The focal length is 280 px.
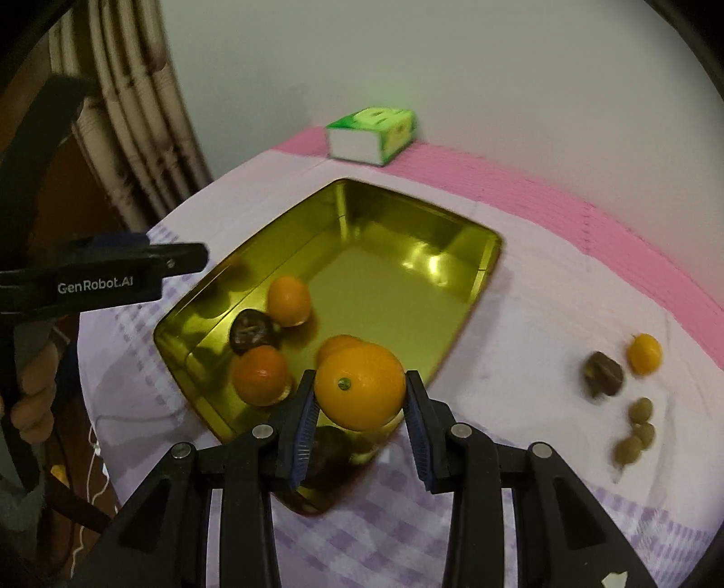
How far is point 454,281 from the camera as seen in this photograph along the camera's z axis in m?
0.234

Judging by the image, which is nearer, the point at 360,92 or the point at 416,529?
the point at 416,529

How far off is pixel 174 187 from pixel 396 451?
1.176 m

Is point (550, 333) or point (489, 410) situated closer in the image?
point (489, 410)

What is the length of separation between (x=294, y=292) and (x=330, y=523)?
0.534 ft

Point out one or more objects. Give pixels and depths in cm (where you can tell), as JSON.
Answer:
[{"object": "gold tin", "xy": [471, 311]}, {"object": "dark brown fruit", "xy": [250, 330], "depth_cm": 19.4}]

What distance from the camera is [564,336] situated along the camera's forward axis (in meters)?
0.193

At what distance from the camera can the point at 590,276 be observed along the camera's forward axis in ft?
0.748

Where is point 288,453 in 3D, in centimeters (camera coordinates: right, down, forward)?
(-2.1, 4.2, 7.1)

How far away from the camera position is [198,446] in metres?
0.163

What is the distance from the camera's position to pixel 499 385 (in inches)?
6.97

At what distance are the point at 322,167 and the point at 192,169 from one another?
0.847m

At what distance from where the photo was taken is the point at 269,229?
0.740ft

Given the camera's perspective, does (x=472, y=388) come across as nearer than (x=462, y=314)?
Yes

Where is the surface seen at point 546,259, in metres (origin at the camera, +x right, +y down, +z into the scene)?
(0.197, -0.050, 0.245)

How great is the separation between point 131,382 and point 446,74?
22.38 inches

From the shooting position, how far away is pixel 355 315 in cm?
22.2

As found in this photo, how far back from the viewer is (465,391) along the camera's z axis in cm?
17.8
